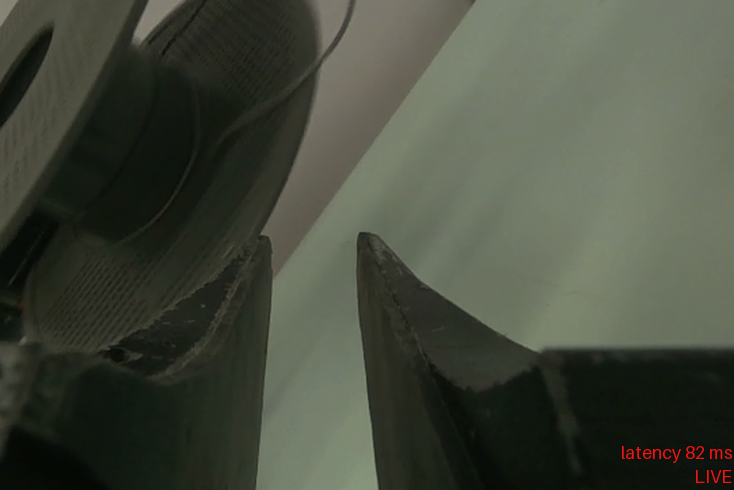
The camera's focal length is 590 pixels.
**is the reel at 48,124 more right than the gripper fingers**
No.

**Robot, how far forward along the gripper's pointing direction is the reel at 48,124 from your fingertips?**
That'd be 3.5 centimeters.

